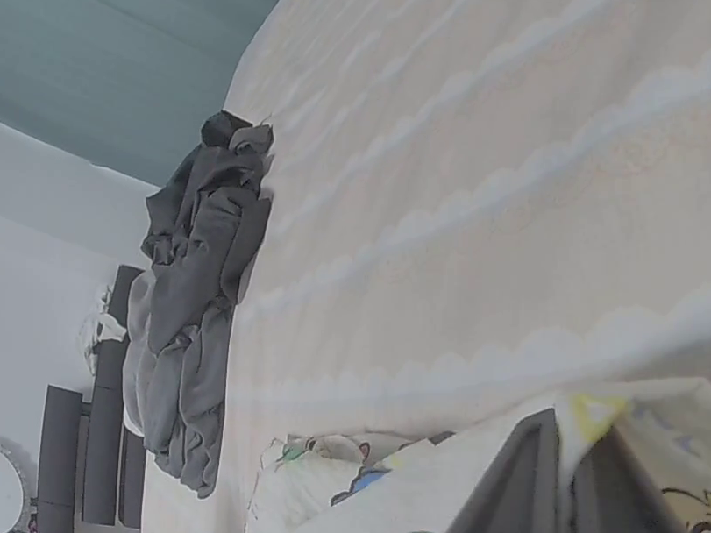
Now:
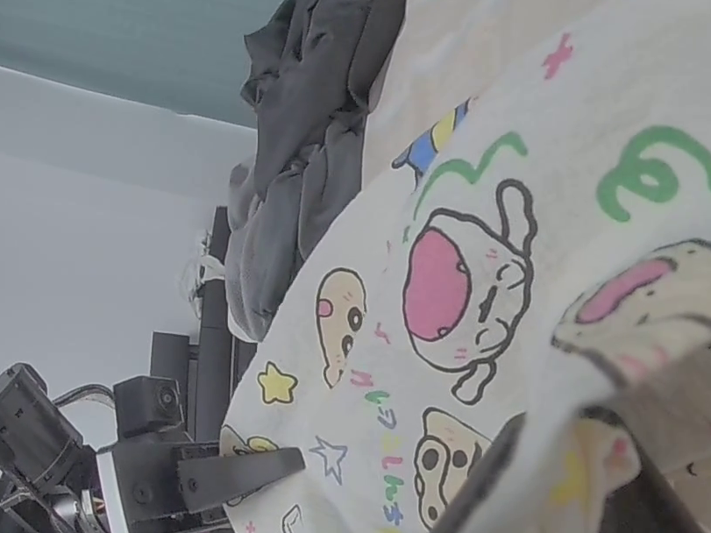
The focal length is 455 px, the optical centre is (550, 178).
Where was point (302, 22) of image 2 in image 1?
[193, 199]
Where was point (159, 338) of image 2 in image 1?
[53, 393]
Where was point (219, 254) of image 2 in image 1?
[117, 316]
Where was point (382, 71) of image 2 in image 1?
[249, 271]
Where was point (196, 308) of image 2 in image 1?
[91, 364]
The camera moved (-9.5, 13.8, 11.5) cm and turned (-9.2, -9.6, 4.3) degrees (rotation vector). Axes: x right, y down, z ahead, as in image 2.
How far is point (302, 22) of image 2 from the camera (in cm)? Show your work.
Same point in image 1: (193, 199)
Lens distortion: too large to triangulate
Depth ~ 43.1 cm
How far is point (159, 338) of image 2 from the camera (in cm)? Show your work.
Same point in image 1: (53, 393)
Lens distortion: too large to triangulate
Depth ~ 173.5 cm
